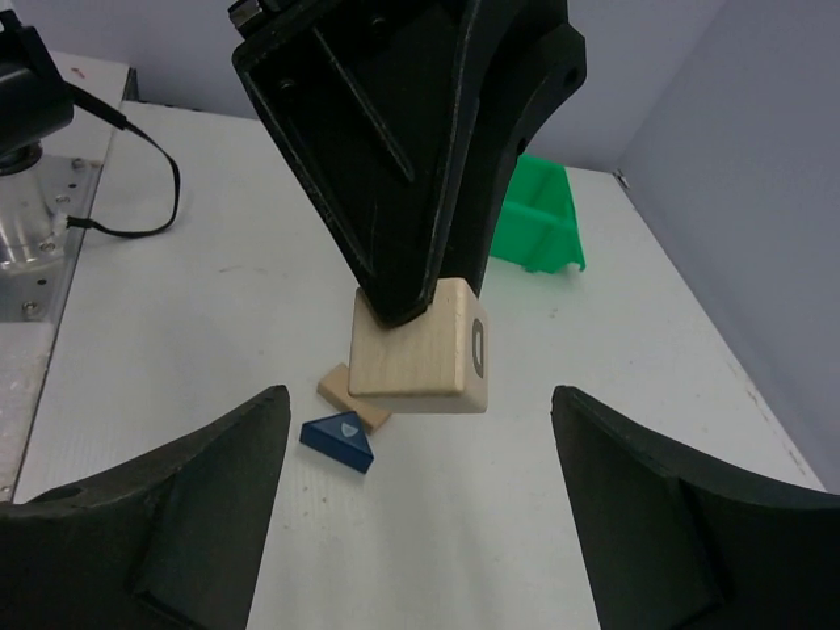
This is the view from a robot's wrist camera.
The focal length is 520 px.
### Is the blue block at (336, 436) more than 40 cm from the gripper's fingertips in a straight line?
No.

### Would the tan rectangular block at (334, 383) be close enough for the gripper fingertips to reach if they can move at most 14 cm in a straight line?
No.

